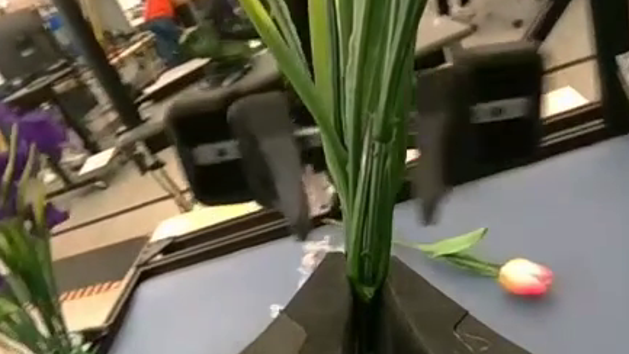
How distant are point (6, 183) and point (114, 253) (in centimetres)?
284.9

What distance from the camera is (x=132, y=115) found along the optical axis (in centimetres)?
103.7

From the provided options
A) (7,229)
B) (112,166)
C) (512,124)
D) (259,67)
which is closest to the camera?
(512,124)

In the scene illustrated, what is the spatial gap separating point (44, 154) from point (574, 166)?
569mm

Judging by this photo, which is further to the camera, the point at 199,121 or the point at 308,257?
the point at 308,257

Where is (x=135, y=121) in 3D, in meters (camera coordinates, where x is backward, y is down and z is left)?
(-1.041, -0.122, 0.393)

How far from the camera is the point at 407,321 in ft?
0.233

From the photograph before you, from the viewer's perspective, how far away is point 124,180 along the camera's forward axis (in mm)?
4080

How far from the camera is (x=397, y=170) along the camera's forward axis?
0.100 metres

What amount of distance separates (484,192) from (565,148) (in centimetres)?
12.3

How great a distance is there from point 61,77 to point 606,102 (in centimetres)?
426.5

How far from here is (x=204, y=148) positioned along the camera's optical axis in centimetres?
23.8

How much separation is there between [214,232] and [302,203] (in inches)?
24.50

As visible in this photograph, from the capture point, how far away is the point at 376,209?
100 millimetres

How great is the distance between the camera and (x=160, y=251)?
2.591ft

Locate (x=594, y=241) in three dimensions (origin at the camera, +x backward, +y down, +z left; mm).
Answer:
(-464, 65, -281)

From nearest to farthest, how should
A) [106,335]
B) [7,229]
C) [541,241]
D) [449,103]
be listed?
[449,103] < [7,229] < [541,241] < [106,335]

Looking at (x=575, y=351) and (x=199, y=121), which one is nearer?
(x=199, y=121)

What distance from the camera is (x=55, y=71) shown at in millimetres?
3953

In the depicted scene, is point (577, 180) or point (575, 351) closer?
point (575, 351)

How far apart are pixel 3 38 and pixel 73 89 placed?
676 millimetres

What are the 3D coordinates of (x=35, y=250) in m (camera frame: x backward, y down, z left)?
(-0.379, 0.060, 0.227)

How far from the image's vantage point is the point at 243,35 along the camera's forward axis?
3.740 feet
